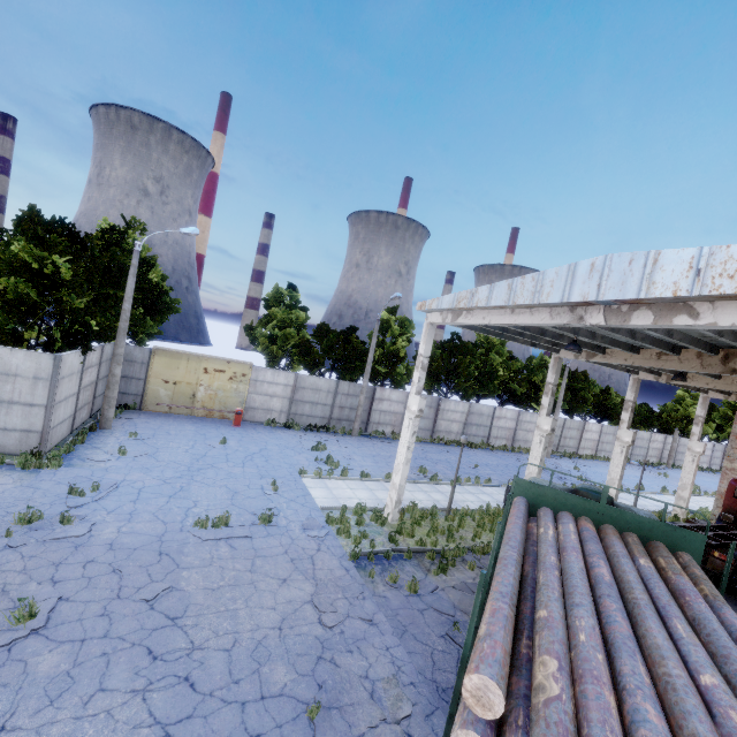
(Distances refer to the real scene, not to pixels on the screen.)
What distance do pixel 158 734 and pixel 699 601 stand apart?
308 inches

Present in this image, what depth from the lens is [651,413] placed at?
50875 mm

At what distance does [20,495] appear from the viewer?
10602 mm

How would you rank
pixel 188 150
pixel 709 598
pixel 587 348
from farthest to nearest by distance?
pixel 188 150, pixel 587 348, pixel 709 598

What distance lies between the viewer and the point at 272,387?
24797 millimetres

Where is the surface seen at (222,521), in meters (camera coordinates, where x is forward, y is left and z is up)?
(11.13, 4.40, -4.61)

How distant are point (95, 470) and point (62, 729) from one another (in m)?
9.73

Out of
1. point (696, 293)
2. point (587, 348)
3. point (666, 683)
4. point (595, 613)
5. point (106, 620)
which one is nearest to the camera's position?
point (666, 683)

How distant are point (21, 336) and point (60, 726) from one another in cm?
1559

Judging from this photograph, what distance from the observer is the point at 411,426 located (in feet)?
44.5

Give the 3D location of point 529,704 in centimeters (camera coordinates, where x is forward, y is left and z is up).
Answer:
(323, -141, -294)

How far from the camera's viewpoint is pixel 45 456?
13383mm

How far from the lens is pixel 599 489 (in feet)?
28.2

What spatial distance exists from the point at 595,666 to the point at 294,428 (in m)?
22.7

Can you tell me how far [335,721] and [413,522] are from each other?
837 centimetres

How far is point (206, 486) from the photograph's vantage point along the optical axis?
44.8 feet

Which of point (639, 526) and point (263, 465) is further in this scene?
point (263, 465)

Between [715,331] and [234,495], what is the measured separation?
1519 cm

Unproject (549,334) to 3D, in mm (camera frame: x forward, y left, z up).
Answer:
(13320, -6556, 1228)

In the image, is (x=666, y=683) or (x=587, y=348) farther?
(x=587, y=348)

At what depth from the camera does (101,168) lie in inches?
2943

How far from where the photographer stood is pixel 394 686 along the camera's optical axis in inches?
270

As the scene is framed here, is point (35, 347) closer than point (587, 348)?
No
